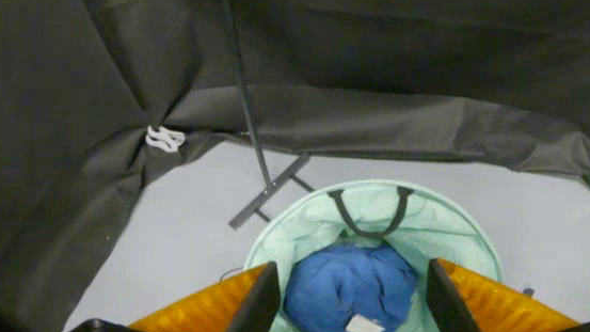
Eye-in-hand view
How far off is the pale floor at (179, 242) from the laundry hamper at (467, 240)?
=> About 80.2cm.
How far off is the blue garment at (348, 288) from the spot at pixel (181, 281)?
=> About 51.5cm.
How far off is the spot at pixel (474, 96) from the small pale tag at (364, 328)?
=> About 66.1cm.
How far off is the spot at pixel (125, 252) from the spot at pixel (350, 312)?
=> About 73.9cm.
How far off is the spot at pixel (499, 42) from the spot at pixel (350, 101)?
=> About 41.6cm.
